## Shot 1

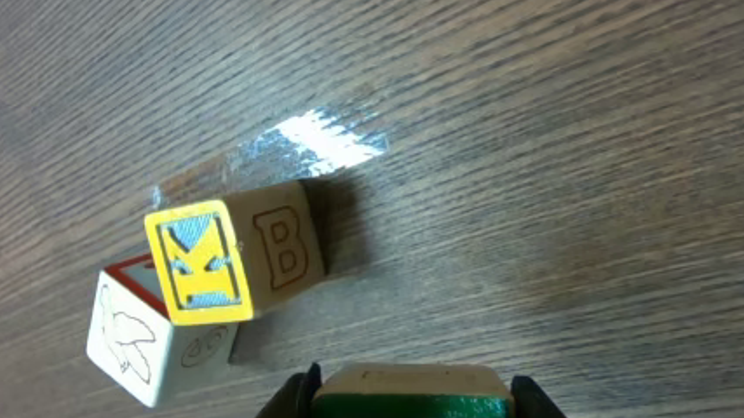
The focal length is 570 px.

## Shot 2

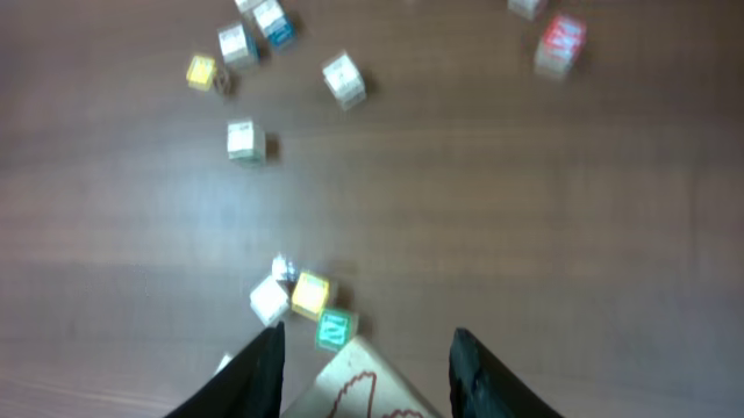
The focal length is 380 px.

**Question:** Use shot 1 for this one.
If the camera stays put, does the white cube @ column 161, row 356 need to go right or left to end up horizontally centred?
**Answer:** right

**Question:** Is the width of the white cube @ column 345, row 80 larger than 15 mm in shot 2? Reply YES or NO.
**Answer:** YES

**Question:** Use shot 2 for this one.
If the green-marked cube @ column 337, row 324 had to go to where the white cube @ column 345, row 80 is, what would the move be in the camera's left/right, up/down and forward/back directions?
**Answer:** 3 mm right, 231 mm up and 45 mm forward

